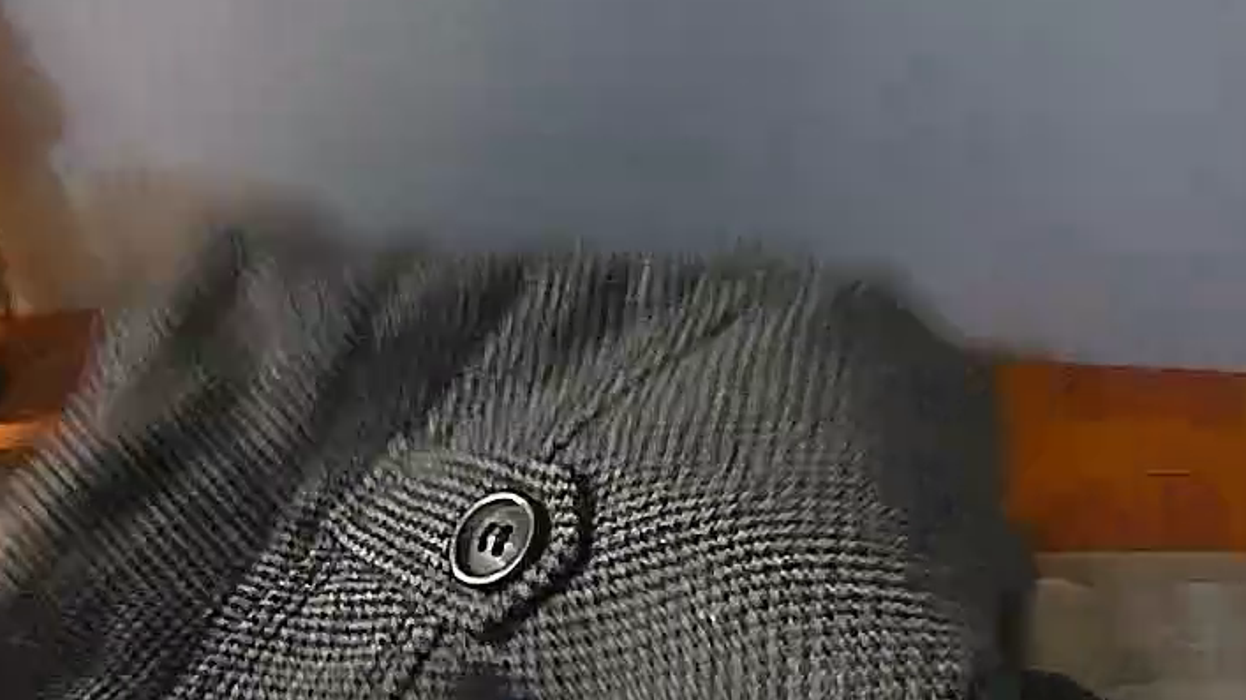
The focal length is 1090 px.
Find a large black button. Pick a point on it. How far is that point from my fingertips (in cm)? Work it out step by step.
Where the fingertips would meet: pixel (731, 697), depth ≈ 12.9 cm
Large black button: pixel (499, 536), depth ≈ 17.2 cm
Ahead = object depth − fingertip depth = 17.2 − 12.9 = 4.3 cm
Right of the fingertips ≈ -3.7 cm
Down from the fingertips ≈ -1.4 cm
Distance = √(ahead² + right² + down²) = √(4.3² + (-3.7)² + (-1.4)²) = 5.8 cm
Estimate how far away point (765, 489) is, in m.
0.164
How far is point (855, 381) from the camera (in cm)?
18.5
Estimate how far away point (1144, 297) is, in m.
0.338
